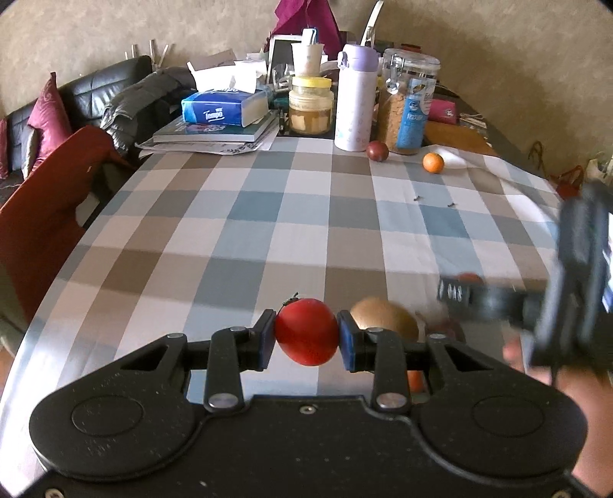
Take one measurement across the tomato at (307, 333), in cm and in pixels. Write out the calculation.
Actual size ≈ 3.5 cm
Edges: (307, 298), (307, 366)
Apparent size = 366 - 298 = 68 px
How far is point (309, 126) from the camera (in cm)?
52.3
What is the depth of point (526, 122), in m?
1.329
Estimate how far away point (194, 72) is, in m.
0.514
